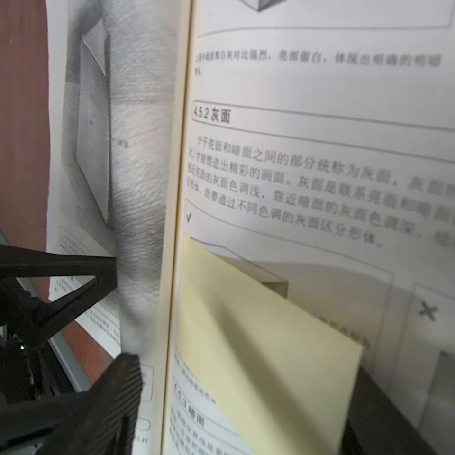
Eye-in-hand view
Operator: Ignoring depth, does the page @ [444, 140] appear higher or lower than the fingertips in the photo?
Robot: higher
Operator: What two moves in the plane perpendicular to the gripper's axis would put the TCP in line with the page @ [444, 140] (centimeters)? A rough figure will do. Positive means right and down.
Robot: 5, -6
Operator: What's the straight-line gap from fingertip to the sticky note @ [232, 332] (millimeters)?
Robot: 17
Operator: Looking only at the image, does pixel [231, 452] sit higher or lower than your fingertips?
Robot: lower
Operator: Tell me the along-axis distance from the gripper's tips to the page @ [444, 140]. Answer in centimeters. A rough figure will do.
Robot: 1
